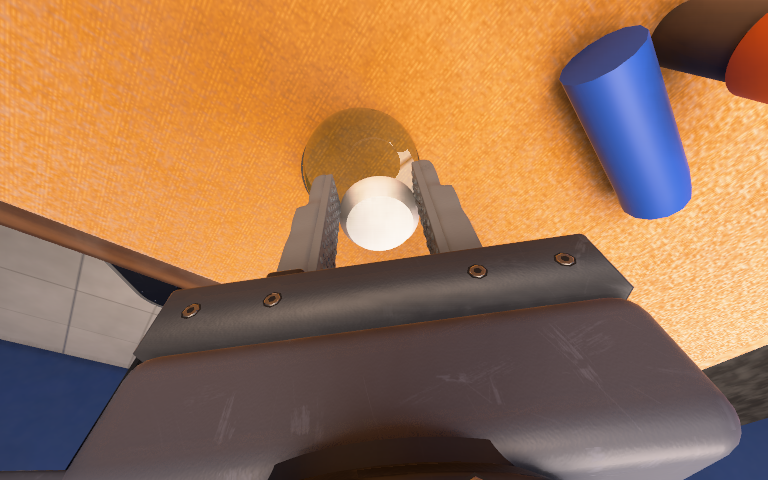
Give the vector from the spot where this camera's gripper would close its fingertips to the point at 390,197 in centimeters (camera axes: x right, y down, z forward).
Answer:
(0.8, 0.9, -1.0)

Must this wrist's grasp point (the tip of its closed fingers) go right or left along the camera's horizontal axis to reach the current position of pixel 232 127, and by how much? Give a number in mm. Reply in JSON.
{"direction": "left", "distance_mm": 91}

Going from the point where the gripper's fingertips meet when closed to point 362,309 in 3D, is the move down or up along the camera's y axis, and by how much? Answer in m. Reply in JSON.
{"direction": "down", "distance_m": 0.046}

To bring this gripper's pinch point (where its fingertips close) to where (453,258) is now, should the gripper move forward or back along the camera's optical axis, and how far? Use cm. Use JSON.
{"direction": "back", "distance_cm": 8.5}

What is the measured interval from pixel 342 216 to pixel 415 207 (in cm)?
3.9

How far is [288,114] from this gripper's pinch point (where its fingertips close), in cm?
7.8

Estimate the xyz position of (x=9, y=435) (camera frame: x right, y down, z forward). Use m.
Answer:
(-1.649, 0.861, 1.320)

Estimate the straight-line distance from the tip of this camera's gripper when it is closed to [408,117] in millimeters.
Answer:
62

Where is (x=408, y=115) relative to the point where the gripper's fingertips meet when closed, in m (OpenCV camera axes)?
(0.021, -0.050, 0.031)

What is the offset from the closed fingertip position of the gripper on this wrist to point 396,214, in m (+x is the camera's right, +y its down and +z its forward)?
(0.012, 0.017, -0.005)

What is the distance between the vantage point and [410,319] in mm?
65

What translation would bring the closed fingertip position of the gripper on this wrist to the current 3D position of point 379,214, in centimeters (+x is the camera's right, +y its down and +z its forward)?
(0.3, 1.7, -0.6)

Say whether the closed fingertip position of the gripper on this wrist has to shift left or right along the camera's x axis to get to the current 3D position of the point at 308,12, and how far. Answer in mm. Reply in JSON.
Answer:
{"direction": "left", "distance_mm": 34}

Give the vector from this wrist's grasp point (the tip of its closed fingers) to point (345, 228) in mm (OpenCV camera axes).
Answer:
(-16, 24, 2)

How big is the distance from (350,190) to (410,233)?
4.0 cm

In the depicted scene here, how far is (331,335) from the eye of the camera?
0.064m

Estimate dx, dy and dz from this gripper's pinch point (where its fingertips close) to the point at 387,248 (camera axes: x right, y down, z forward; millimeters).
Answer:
(7, 35, 10)

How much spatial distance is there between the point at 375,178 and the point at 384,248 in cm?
4.0

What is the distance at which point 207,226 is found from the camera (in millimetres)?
237

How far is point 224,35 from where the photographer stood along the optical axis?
16.1 cm
